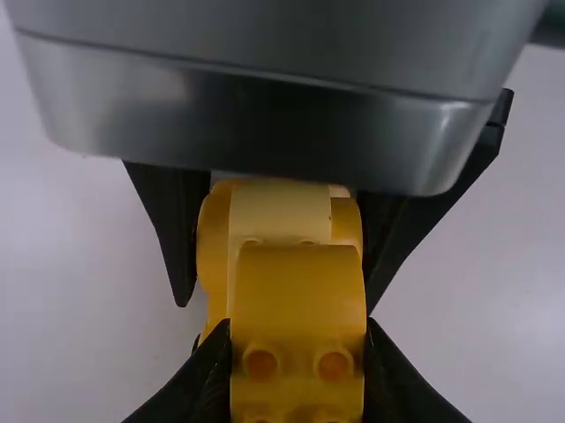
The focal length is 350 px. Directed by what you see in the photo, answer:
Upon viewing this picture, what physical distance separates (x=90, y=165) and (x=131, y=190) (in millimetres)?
21

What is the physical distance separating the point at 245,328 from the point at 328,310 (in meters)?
0.020

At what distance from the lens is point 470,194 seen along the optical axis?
0.530 ft

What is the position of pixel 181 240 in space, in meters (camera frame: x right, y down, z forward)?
(-0.034, 0.008, 0.108)

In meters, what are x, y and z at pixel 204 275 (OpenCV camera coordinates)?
(-0.029, 0.020, 0.116)

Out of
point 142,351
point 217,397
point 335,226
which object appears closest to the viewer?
point 217,397

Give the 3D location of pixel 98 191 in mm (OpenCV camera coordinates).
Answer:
(-83, -10, 148)

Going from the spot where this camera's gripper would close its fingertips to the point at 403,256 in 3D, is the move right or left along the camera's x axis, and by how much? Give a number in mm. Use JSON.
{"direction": "right", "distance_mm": 36}

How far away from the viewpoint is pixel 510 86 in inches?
6.68

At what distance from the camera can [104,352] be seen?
141 mm

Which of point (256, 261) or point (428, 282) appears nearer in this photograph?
point (256, 261)

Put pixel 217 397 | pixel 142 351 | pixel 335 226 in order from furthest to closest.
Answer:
pixel 142 351, pixel 335 226, pixel 217 397

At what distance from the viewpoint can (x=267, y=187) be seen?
10.6 cm

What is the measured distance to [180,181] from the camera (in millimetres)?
97

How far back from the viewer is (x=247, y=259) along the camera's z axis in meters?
0.090

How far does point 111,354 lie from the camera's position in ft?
0.461

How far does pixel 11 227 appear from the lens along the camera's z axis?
0.470 ft

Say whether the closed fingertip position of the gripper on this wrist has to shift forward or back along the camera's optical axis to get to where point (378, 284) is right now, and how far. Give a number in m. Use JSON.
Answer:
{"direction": "forward", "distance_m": 0.022}

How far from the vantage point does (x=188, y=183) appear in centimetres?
10.4

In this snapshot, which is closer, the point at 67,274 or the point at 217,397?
the point at 217,397

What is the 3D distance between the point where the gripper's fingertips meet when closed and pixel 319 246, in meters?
0.027

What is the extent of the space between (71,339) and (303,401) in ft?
0.366

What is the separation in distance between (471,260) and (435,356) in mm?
46

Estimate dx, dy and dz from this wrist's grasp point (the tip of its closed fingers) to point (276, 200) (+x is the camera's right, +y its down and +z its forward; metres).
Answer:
(-0.005, -0.039, 0.011)

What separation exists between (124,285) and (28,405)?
0.191ft

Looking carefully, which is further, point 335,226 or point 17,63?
point 17,63
